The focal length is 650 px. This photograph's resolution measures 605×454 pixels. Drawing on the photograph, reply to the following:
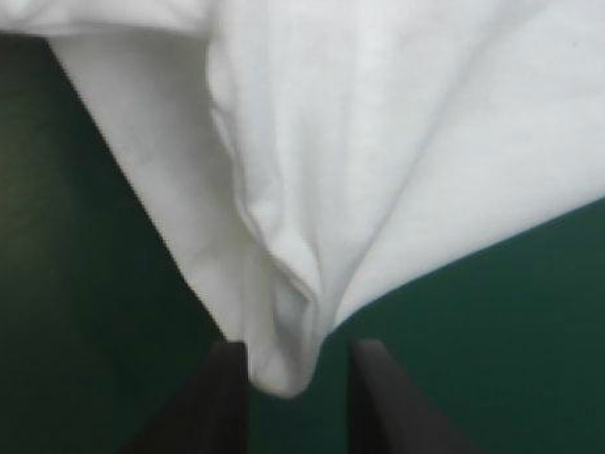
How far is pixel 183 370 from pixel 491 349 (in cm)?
8.3

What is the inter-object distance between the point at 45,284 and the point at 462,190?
10.1 cm

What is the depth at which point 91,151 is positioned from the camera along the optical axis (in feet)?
0.47

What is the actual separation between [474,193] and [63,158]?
9.3cm

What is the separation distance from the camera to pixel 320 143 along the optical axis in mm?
123

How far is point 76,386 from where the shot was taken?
6.61 inches

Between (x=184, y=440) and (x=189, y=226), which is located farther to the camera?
(x=189, y=226)

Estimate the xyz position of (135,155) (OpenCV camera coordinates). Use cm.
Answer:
(-3.7, -1.6, 14.3)

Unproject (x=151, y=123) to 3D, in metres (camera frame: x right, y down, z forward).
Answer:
(-0.033, -0.022, 0.140)

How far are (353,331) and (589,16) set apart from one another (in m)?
0.09

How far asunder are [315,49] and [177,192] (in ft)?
0.16

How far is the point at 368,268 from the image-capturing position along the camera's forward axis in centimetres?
15.1

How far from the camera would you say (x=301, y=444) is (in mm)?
184

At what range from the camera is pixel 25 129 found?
141 mm

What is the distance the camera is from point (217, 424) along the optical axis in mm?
87

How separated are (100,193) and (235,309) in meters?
0.04

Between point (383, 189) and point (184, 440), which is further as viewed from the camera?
point (383, 189)

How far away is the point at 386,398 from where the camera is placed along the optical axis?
0.309ft

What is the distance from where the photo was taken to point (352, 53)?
121mm

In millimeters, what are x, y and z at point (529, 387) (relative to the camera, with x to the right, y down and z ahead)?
(64, 45, 185)
